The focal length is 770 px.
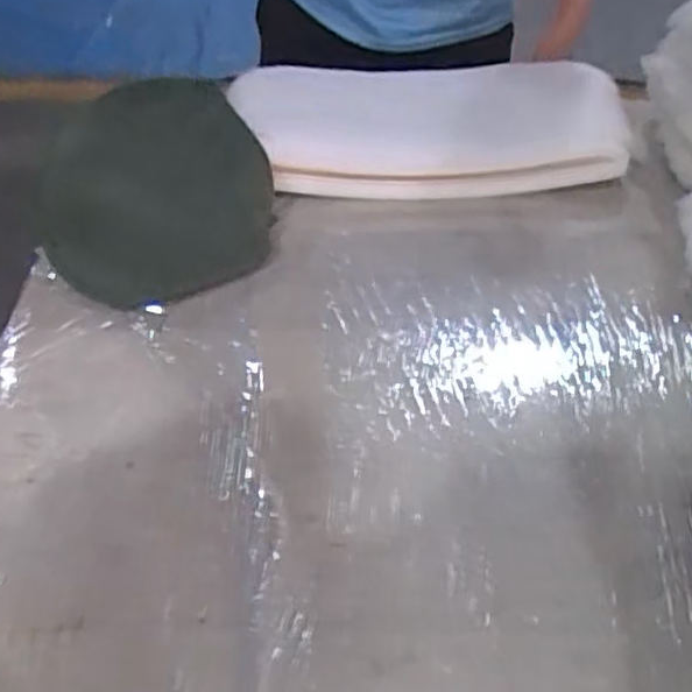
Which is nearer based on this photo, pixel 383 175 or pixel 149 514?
pixel 149 514

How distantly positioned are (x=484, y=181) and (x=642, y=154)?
0.23 metres

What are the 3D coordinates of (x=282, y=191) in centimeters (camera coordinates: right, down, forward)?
(-7.2, -17.9, 90.0)

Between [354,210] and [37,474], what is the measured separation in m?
0.45

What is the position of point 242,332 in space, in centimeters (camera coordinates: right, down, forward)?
(-9.6, -1.3, 73.1)

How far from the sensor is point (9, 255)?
1.95 meters

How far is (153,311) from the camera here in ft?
2.49

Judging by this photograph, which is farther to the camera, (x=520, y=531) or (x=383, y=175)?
(x=383, y=175)

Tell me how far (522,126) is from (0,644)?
2.398ft

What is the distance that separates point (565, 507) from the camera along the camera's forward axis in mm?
600

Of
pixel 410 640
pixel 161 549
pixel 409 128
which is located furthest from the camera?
pixel 409 128

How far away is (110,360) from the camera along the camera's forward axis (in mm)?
745

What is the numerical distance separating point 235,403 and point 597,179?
483 millimetres

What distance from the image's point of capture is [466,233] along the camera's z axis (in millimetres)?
901

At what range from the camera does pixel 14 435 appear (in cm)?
67.7

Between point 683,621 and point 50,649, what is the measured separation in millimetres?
451

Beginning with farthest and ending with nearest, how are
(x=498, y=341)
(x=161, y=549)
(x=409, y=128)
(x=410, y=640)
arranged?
(x=409, y=128) → (x=498, y=341) → (x=161, y=549) → (x=410, y=640)

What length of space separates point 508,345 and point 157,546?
35.5cm

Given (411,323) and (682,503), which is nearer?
(682,503)

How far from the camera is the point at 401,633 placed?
546 millimetres

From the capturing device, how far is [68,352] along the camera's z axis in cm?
75.6

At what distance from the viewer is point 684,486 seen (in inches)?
23.54

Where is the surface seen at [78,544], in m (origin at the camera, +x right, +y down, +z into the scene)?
(-0.204, 0.152, 0.607)
